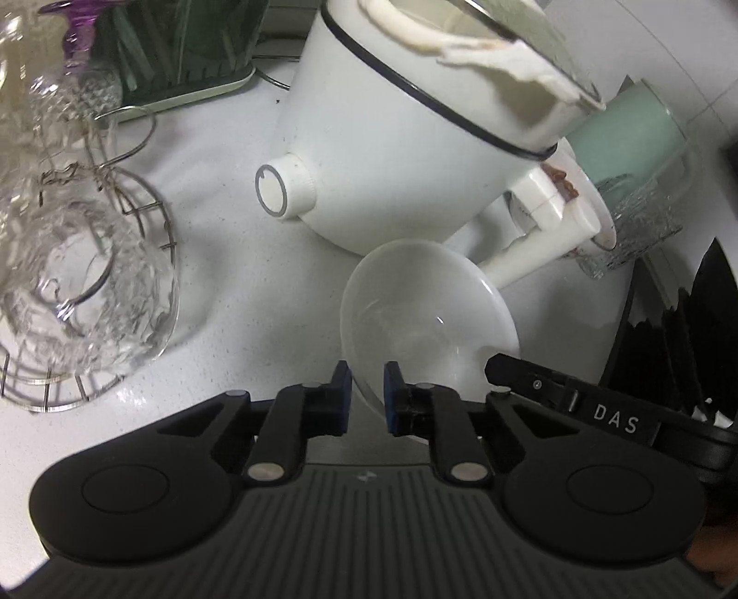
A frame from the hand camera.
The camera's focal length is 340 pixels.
**Order the white electric pot at x=391, y=152 and the plain white bowl at x=425, y=303 by distance to the camera: which is closest?
a: the plain white bowl b: the white electric pot**
b: the white electric pot

**Is the gap between the camera and pixel x=135, y=334 smaller than 17 cm?
a: No b: Yes**
b: Yes

**How far is the white counter at x=221, y=258 from where the picture was taken?
a: 187.6 cm b: 41.7 cm c: 88.4 cm d: 19.7 cm**
d: 19.7 cm

**What's the straight distance from the white counter at x=221, y=258 over to the white electric pot at x=391, y=152?
a: 2.5 cm b: 5.4 cm c: 11.9 cm d: 1.1 cm**
c: 11.9 cm

**How much distance separates the camera from pixel x=222, y=287?
a: 9.2 cm b: 81.2 cm c: 39.3 cm d: 19.0 cm**
d: 19.0 cm

